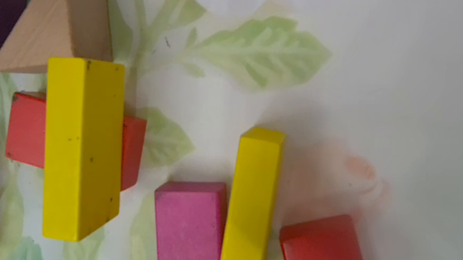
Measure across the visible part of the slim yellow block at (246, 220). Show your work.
Real size ≈ 1.7 cm
Opposite edges: (227, 217), (272, 224)
Size in pixels = sqrt((272 - 227)^2 + (224 - 217)^2) = 46 px
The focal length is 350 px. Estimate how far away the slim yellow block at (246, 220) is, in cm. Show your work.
Depth = focal length * real size / size in pixels = 350 * 1.7 / 46 = 12.9 cm
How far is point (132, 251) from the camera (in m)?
0.171
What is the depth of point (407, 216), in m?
0.145
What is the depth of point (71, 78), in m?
0.127
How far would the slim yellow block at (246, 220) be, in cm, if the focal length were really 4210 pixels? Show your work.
Depth = focal length * real size / size in pixels = 4210 * 1.7 / 46 = 155.6 cm
